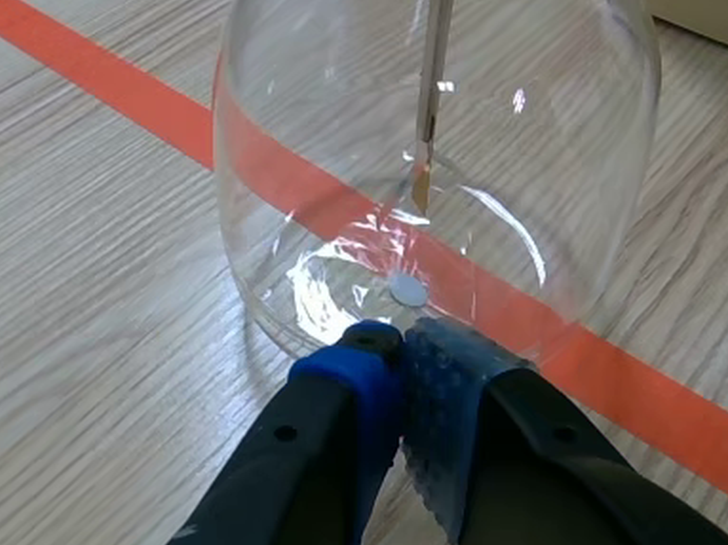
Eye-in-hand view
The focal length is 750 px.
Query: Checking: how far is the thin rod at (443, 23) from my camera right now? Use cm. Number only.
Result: 12.9
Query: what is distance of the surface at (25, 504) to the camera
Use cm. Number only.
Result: 16.2
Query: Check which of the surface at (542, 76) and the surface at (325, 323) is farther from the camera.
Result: surface at (325, 323)
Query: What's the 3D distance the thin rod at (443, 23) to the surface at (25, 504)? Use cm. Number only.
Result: 13.4
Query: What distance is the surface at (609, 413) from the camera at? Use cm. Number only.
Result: 17.7
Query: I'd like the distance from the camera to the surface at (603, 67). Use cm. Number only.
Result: 14.1
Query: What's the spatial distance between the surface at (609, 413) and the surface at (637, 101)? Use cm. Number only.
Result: 7.3
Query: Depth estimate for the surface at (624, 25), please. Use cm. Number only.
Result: 14.2
